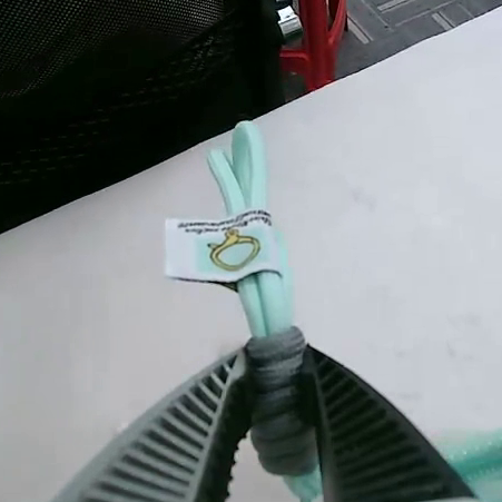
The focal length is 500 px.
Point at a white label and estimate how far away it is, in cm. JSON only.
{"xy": [229, 249], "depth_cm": 13.9}
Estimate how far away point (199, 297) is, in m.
0.38
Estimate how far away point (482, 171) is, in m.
0.41
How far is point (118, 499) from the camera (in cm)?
8.3
